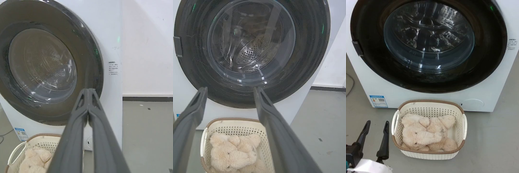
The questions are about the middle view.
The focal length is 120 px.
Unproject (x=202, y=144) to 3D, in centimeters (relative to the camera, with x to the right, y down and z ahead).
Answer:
(-20.0, 20.8, 39.2)

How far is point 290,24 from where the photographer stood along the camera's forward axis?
0.420 metres

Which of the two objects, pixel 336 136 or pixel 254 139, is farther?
pixel 336 136

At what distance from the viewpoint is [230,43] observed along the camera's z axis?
43.3 cm

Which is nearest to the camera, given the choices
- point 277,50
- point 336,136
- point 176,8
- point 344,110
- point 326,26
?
point 176,8

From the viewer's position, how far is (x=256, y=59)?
505 mm

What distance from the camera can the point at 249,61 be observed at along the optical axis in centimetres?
49.9

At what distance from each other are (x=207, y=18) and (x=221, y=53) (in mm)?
136

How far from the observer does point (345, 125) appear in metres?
0.966

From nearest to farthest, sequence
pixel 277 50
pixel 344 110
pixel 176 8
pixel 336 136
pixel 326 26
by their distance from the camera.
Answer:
pixel 176 8
pixel 326 26
pixel 277 50
pixel 336 136
pixel 344 110

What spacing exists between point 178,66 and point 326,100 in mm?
1236

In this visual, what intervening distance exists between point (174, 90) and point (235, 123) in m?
0.316

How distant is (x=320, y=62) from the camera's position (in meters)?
0.467

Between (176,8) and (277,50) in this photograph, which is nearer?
(176,8)

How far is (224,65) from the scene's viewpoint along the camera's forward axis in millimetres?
461

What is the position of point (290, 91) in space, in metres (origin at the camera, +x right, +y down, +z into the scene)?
(0.122, 0.019, 0.520)

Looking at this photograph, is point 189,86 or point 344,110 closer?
point 189,86

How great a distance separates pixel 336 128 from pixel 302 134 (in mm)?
291

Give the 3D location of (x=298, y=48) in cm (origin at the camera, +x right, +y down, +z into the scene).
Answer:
(13.7, -13.9, 46.1)

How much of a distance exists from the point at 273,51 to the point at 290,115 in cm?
35.4

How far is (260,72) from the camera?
529 mm

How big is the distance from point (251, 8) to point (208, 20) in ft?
0.473

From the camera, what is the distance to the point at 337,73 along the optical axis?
127.3cm
